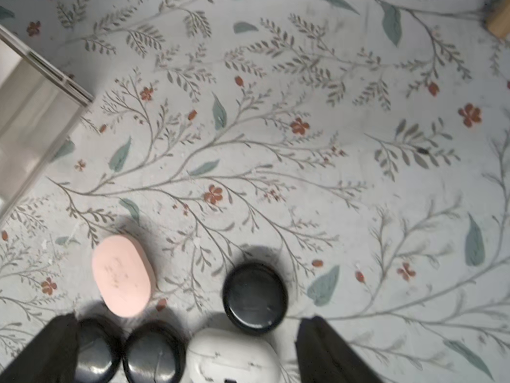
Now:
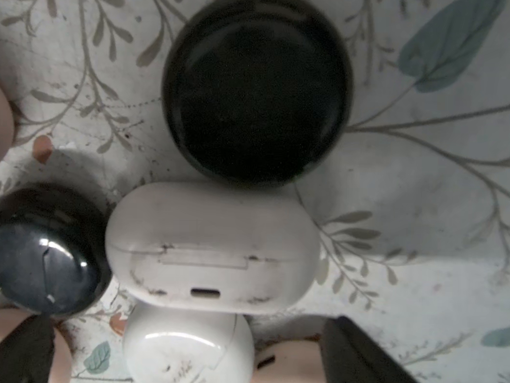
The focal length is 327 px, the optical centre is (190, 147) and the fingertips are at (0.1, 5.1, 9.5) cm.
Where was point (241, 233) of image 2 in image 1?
[247, 353]
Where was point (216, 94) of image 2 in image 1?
[243, 293]
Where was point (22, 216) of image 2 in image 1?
[153, 333]
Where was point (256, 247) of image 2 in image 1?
[253, 359]
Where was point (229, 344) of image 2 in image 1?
out of view
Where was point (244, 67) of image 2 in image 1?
[252, 285]
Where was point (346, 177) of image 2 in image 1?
[288, 341]
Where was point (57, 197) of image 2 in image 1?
[167, 327]
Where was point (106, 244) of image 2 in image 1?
[187, 354]
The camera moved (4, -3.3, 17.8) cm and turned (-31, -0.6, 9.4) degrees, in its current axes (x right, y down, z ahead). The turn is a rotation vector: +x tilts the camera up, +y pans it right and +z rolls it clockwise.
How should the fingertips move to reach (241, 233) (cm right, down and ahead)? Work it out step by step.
In image 1: (247, 353)
Lens distortion: small, but non-square pixels can throw off triangulation
Estimated depth ≈ 9.4 cm
Right of the camera ≈ 1.5 cm
Down from the camera ≈ 2.3 cm
From the fingertips = (right, down, depth) − fingertips = (1.5, 2.3, 9.4) − (0.1, 5.1, 9.5) = (1.4, -2.8, -0.1) cm
Between the fingers? no
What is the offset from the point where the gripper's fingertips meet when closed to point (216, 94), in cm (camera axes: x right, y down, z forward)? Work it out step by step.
In image 1: (243, 293)
Lens distortion: small, but non-square pixels can throw off triangulation
Estimated depth ≈ 8.2 cm
Right of the camera = (x − centre x) × depth / focal length = (216 − 190) × 8.2 / 327 = 0.7 cm
Down from the camera = (y − centre y) × depth / focal length = (94 − 147) × 8.2 / 327 = -1.3 cm
From the fingertips = (right, down, depth) − fingertips = (0.7, -1.3, 8.2) − (0.1, 5.1, 9.5) = (0.6, -6.4, -1.3) cm
Between the fingers? no
